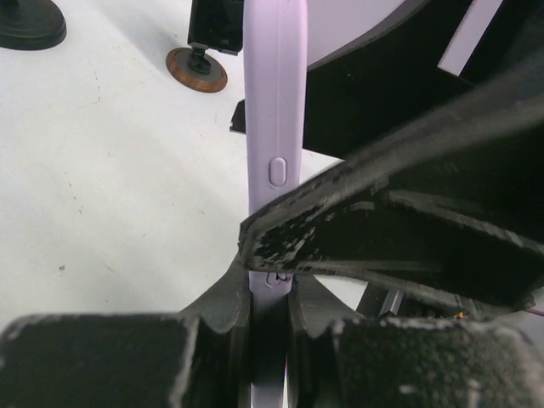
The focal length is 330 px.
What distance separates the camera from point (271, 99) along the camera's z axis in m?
0.071

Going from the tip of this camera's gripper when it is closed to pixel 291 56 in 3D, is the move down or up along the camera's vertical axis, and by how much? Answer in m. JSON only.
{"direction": "up", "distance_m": 0.048}

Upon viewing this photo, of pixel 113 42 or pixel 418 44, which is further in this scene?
pixel 113 42

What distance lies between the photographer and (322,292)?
0.091 m

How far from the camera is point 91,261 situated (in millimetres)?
290

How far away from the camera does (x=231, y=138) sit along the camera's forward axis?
0.456 metres

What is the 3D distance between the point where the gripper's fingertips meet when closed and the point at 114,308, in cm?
19.7

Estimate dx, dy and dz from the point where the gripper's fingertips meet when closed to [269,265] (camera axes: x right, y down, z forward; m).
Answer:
(0.000, -0.003, -0.067)

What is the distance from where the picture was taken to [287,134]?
74 mm

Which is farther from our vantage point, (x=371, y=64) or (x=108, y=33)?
(x=108, y=33)

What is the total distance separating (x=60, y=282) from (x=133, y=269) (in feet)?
0.187

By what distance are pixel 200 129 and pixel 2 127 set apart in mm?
205

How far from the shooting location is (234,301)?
8.4 cm

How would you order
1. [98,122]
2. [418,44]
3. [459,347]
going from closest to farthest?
1. [459,347]
2. [418,44]
3. [98,122]

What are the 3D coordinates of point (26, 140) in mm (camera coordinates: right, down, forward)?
(-243, -65, 321)

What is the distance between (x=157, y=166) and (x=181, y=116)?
9.3 centimetres

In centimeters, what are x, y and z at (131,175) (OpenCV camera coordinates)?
(-15.4, -3.3, 35.4)

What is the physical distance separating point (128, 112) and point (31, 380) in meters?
0.420

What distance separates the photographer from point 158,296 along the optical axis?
0.300m

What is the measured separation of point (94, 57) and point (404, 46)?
1.415ft

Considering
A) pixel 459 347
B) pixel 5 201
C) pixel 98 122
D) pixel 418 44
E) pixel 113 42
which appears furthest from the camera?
pixel 113 42

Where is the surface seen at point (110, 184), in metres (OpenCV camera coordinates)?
(-0.168, -0.022, 0.337)

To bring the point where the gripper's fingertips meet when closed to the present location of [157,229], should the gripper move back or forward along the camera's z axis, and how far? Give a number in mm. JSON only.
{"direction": "forward", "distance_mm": 186}

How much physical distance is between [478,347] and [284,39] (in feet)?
0.199

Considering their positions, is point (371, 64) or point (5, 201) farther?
point (5, 201)

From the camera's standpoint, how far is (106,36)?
45.2cm

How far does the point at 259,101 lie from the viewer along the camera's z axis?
70mm
